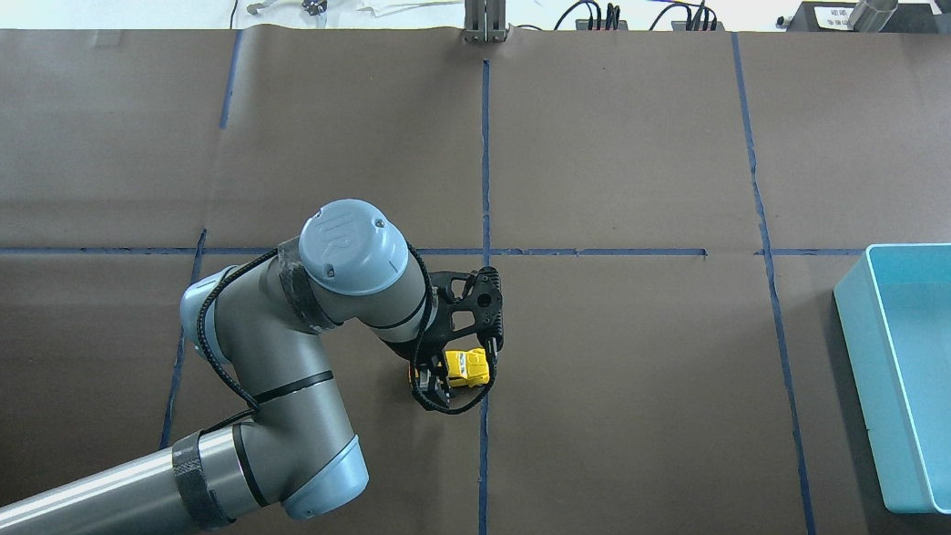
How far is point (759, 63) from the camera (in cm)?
102.2
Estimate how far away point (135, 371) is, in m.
0.829
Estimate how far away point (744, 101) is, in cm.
99.0
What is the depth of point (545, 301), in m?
0.873
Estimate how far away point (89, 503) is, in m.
0.485
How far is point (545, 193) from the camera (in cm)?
93.1
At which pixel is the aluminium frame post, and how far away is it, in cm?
(485, 21), 99.0 cm
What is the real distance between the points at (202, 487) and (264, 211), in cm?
52.1
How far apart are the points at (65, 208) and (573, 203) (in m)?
0.735
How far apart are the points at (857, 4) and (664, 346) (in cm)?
74.3
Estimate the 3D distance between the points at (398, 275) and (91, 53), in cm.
85.6
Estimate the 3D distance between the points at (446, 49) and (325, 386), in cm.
69.5
